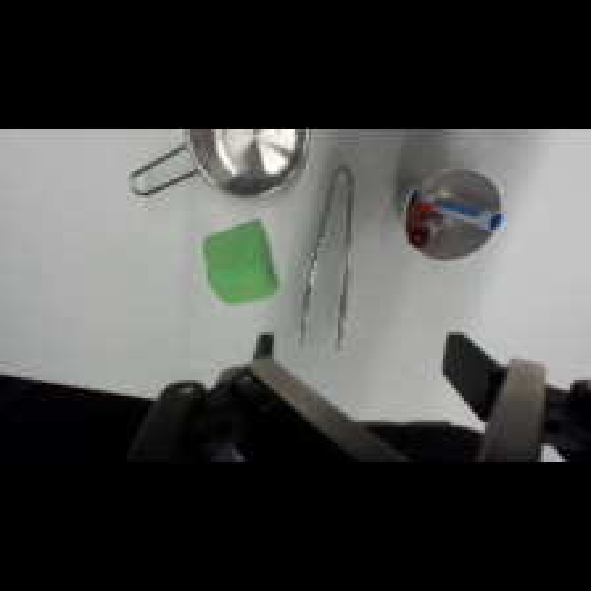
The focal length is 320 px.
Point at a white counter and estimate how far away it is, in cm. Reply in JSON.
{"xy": [93, 278], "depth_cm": 47.4}
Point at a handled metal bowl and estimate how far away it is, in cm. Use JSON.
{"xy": [246, 156], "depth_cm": 39.5}
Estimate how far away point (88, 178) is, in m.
0.425
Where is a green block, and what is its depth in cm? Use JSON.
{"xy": [241, 262], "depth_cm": 40.9}
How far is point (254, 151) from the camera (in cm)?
39.3
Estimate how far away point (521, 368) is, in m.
0.107
